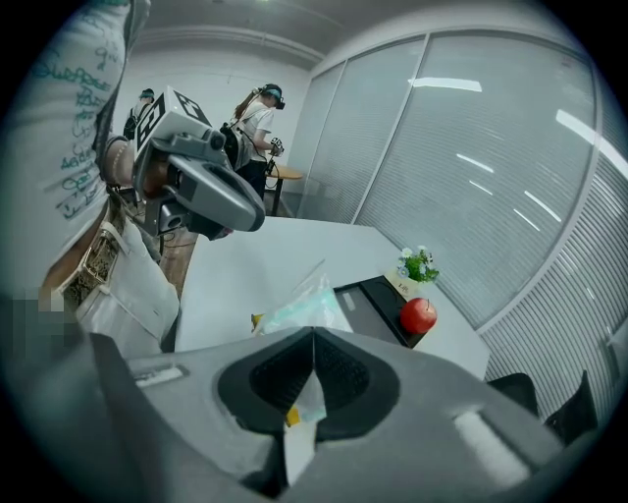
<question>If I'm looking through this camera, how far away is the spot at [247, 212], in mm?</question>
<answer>It's about 104 millimetres away.</answer>
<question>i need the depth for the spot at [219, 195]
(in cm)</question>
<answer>Approximately 9.3 centimetres.</answer>
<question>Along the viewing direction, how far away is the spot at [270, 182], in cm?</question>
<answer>I'd estimate 272.3 centimetres.</answer>
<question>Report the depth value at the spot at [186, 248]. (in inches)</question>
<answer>The depth is 48.9 inches.</answer>
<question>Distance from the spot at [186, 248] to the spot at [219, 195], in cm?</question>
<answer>That's roughly 168.8 centimetres.</answer>
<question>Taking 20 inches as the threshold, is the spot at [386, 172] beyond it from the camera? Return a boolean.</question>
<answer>true</answer>
